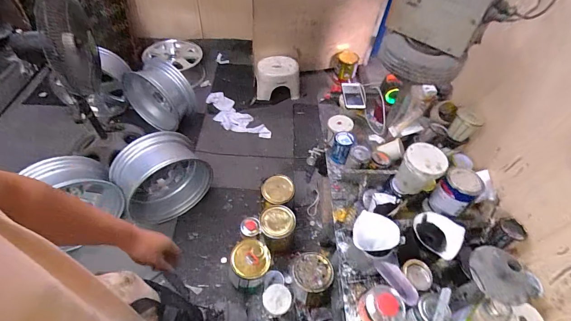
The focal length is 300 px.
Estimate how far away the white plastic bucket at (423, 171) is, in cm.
89.4
